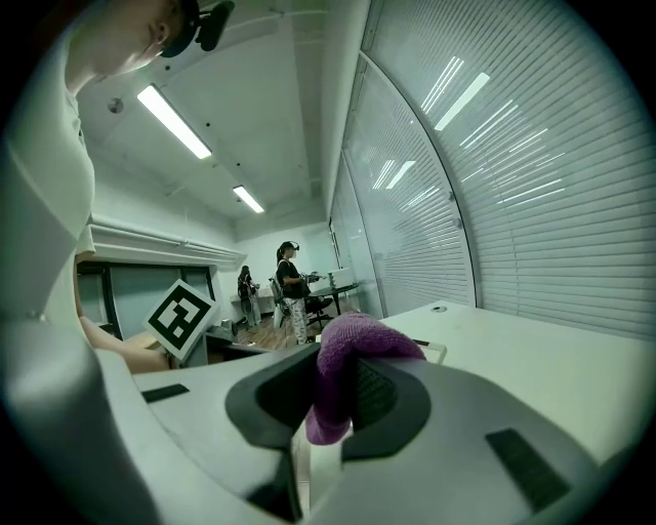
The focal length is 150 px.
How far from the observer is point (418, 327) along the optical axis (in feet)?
1.533

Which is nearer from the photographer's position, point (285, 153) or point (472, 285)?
point (472, 285)

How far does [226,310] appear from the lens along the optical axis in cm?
361.4

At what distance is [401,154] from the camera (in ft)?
2.262

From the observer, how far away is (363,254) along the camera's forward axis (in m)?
1.830

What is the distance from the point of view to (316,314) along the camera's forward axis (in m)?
3.203

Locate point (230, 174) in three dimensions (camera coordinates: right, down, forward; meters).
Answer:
(-2.061, -1.890, 2.603)

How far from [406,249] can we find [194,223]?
4.189 m

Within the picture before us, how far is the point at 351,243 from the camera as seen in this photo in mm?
2344

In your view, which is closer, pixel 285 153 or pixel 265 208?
pixel 285 153

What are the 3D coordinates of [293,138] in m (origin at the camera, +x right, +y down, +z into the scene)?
(-0.655, -2.303, 2.301)

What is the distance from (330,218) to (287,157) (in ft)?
6.213

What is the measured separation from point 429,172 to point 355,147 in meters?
1.030

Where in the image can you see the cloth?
(342,379)

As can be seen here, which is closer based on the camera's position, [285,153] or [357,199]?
[357,199]

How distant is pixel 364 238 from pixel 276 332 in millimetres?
2525

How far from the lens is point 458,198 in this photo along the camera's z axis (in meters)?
0.450

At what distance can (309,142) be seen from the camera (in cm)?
254.4
